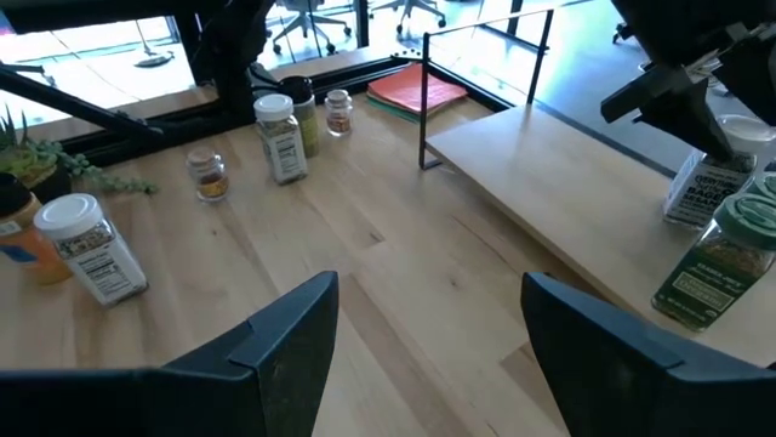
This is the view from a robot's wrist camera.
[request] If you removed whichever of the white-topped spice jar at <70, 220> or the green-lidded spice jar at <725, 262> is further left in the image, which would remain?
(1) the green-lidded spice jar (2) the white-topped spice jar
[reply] 1
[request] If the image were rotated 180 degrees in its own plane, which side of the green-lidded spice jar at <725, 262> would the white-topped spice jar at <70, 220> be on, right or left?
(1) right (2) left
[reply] 1
